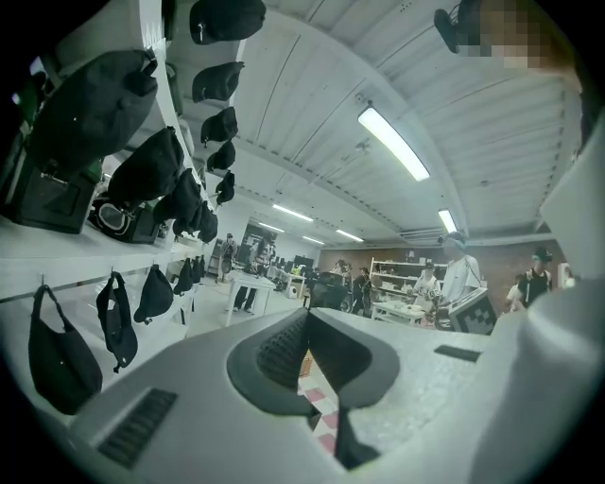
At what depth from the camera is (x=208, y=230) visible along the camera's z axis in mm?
1057

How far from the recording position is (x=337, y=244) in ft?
16.172

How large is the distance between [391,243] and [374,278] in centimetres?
133.0

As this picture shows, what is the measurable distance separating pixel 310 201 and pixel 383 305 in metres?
2.922

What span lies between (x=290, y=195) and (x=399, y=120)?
2.936 metres

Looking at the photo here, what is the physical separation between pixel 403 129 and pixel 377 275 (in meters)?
4.360

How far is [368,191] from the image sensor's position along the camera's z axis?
269.6 centimetres

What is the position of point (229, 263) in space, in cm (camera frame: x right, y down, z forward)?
(-220.4, 73.3, 392.2)

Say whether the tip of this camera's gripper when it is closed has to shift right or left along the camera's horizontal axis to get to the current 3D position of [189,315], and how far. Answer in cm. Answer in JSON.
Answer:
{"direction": "left", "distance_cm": 136.1}

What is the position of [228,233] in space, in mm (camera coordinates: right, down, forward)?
(-2317, -173, 4093)

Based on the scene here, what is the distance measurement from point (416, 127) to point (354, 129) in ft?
2.401

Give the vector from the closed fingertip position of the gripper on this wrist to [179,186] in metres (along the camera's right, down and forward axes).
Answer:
(-0.463, -0.244, 0.297)

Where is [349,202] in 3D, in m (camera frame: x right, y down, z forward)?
(0.997, -0.785, 2.981)

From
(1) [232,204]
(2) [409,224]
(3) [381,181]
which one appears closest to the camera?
(3) [381,181]

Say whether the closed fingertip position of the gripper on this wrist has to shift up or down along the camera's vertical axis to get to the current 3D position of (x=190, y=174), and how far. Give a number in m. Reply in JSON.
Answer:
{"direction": "up", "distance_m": 0.317}

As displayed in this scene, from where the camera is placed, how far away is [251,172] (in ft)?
9.695

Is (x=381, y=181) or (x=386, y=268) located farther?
(x=386, y=268)

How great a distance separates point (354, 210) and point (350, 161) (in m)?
1.641

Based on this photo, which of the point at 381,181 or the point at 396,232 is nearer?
the point at 381,181

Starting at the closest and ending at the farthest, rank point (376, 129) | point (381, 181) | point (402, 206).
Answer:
point (376, 129), point (381, 181), point (402, 206)

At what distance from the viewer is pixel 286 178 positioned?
2.924 metres

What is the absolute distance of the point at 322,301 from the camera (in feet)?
5.957

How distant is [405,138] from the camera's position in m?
1.200

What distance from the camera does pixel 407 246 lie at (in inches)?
158.87

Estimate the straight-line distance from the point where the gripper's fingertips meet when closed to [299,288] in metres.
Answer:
4.682

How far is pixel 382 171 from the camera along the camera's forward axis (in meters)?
2.052

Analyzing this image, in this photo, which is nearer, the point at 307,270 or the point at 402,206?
the point at 402,206
